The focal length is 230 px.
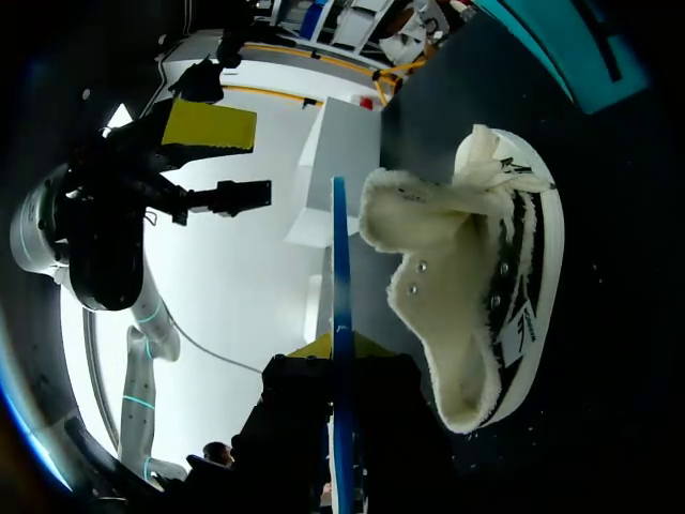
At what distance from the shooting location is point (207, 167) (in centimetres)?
141.6

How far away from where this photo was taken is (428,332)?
0.16 metres

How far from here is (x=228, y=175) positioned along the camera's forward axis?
58.09 inches

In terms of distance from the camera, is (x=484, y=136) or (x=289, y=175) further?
(x=289, y=175)

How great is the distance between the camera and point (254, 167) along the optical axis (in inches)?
60.85

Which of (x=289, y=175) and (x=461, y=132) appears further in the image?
(x=289, y=175)

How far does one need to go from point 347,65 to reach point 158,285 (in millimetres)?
2283

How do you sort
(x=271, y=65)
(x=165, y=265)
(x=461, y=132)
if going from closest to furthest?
1. (x=461, y=132)
2. (x=165, y=265)
3. (x=271, y=65)

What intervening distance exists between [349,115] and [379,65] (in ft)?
6.50

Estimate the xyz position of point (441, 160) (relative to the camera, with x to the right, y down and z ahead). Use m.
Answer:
(0.133, -0.128, 0.268)

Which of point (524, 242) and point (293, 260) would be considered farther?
point (293, 260)

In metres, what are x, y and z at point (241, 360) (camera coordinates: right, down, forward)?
(-0.746, 0.774, 1.402)

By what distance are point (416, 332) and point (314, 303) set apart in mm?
1309

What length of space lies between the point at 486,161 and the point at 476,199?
42 mm

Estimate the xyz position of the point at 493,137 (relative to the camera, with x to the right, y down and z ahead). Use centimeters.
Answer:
(10.5, -8.2, 11.7)

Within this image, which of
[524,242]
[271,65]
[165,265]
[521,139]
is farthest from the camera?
[271,65]

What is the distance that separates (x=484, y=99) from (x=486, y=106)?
14 mm

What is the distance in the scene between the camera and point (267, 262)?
153.9 centimetres

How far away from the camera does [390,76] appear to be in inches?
62.86

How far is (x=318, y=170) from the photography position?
40.4 centimetres

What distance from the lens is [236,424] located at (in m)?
1.29

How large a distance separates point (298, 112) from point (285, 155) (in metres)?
0.47

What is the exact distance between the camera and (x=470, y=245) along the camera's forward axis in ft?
0.50
